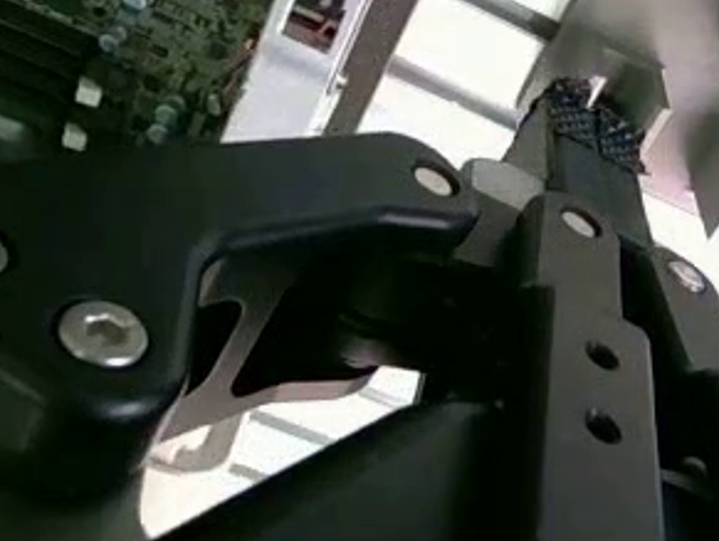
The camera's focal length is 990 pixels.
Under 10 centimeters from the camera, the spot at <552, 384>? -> yep
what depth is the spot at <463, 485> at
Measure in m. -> Somewhere near 0.081 meters.
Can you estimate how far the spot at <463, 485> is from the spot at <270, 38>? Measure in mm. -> Around 134 millimeters, point to point.
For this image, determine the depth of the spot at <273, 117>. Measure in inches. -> That's 8.1 inches.
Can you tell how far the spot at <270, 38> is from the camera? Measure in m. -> Depth: 0.196 meters.
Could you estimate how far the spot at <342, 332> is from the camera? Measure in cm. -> I'd estimate 11.1 centimeters.
